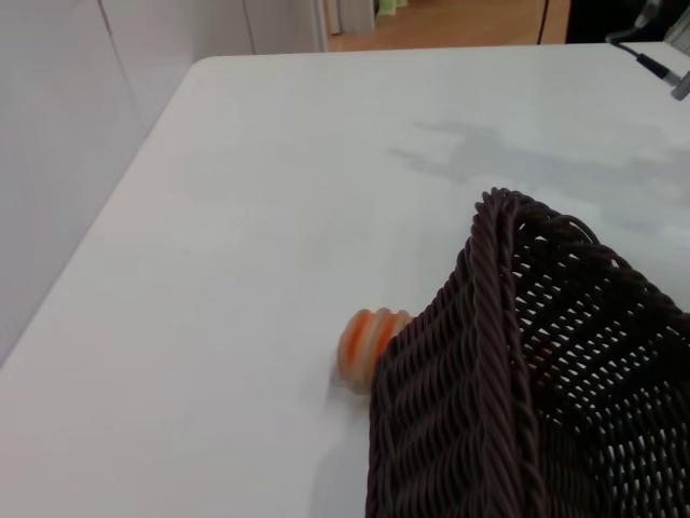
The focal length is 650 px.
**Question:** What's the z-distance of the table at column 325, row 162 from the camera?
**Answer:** The camera sees the table at column 325, row 162 at a depth of 71.4 cm.

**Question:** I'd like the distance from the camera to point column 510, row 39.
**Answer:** The estimated depth of point column 510, row 39 from the camera is 208.8 cm.

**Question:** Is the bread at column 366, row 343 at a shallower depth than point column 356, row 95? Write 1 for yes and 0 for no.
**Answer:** 1

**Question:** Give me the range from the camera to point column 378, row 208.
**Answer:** Point column 378, row 208 has a depth from the camera of 64.6 cm.

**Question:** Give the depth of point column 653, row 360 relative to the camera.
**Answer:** From the lens, point column 653, row 360 is about 39.9 cm away.

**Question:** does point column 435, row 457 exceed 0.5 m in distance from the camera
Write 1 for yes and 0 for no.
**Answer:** 0

